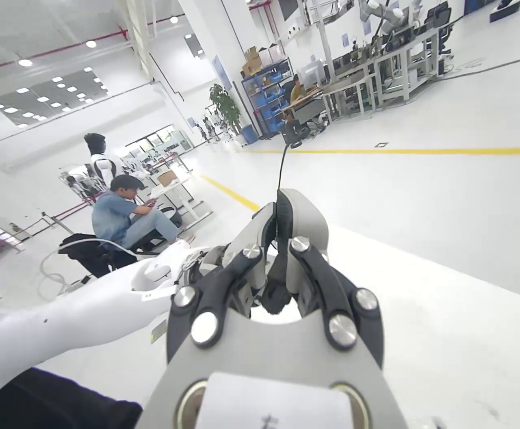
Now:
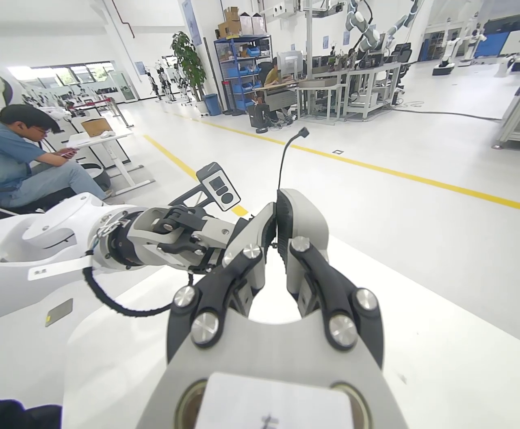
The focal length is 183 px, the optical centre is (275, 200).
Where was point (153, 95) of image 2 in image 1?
[203, 140]
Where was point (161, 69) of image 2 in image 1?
[205, 118]
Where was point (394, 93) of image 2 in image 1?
[438, 62]
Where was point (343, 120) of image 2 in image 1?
[380, 110]
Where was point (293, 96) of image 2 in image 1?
[321, 103]
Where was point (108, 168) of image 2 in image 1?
[179, 208]
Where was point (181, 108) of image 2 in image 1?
[225, 145]
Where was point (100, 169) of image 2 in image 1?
[174, 210]
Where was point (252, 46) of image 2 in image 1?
[273, 72]
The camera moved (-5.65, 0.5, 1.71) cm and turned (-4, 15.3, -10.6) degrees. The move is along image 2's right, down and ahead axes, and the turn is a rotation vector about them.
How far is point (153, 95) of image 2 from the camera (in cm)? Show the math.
In image 1: (203, 140)
Lens distortion: small
Without the rotation = (203, 140) rotated by (4, -15.3, 10.6) degrees = (152, 95)
Disparity in x = 152 − 153 = -1 px, too small to triangulate
Estimated depth ≈ 637.5 cm
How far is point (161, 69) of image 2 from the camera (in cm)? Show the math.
In image 1: (205, 118)
Lens distortion: small
Without the rotation = (205, 118) rotated by (4, -15.3, 10.6) degrees = (159, 70)
Disparity in x = 159 − 161 = -2 px, too small to triangulate
Estimated depth ≈ 585.4 cm
